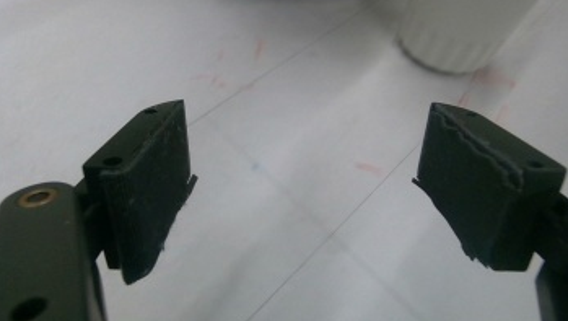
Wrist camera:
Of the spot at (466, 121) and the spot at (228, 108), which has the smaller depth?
The spot at (466, 121).
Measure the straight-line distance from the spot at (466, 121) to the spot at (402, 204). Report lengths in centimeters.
8.7cm.
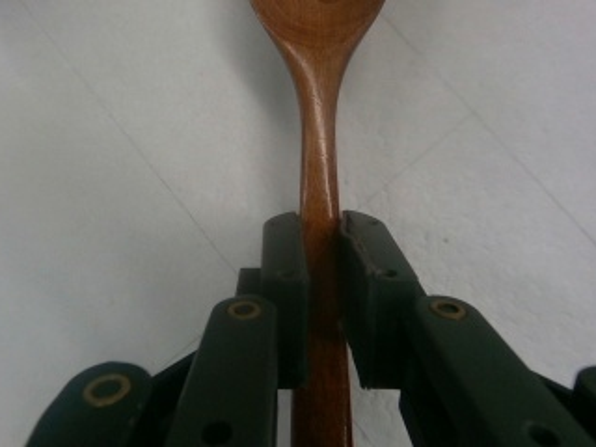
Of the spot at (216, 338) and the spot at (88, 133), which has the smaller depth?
The spot at (216, 338).
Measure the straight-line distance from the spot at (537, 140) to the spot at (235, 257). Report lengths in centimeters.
10.4cm.
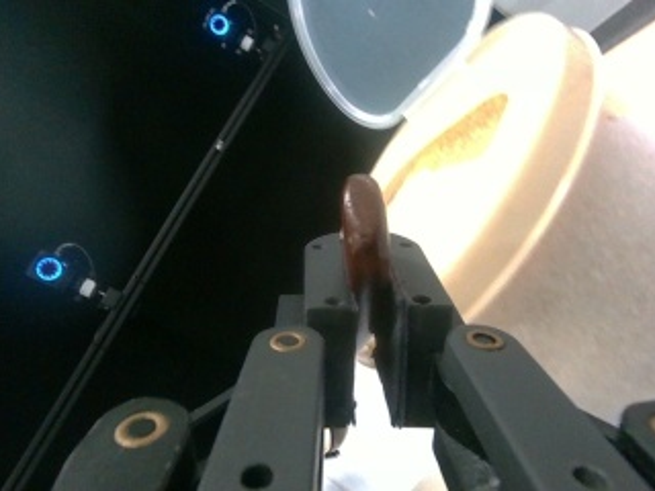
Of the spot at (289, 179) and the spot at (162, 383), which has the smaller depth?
The spot at (162, 383).
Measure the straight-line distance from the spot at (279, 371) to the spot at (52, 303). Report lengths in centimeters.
121.7cm.
